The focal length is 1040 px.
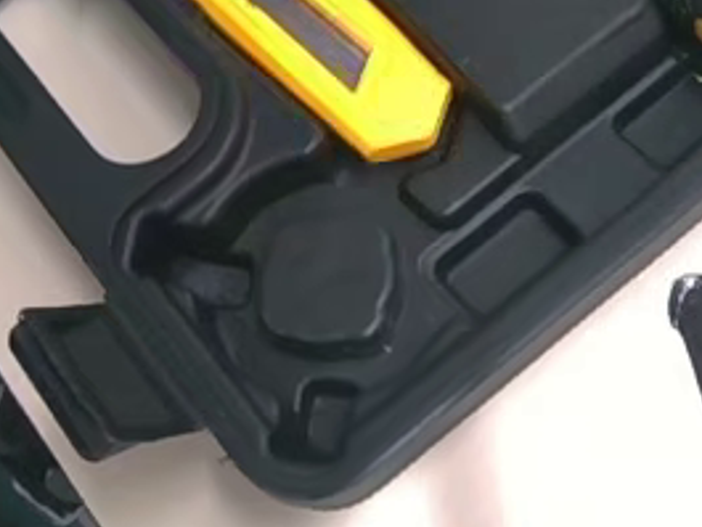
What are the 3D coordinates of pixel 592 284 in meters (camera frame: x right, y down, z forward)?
(0.041, 0.003, 0.184)

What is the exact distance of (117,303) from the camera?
0.195 metres

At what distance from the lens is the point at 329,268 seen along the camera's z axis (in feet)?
0.664

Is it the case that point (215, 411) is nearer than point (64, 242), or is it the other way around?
point (215, 411)

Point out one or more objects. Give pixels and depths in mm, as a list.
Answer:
- open black tool case (332, 483): 180 mm

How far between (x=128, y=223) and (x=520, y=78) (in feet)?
0.277

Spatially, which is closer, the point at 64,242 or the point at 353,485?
the point at 353,485

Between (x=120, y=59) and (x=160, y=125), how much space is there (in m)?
0.022

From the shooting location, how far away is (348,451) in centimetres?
18.2

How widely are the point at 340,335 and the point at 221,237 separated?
34mm

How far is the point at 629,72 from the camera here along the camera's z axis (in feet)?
0.700

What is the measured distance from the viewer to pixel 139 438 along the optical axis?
0.175m

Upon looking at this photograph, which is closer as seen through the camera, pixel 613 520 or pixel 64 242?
pixel 613 520

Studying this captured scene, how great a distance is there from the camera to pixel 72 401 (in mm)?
177

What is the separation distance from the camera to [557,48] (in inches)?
8.39

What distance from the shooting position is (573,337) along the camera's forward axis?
20.4 cm

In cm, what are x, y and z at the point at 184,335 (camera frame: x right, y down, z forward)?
(-3.2, 1.3, 19.6)
